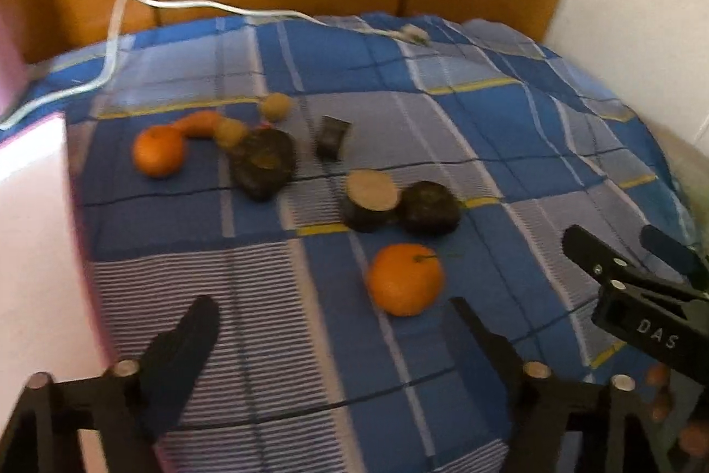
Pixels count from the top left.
1. Looking at this photo, what's the depth of the orange near column 406, row 276? (Unit: inches) A rough figure will do. Tell me briefly.
Maybe 6 inches.
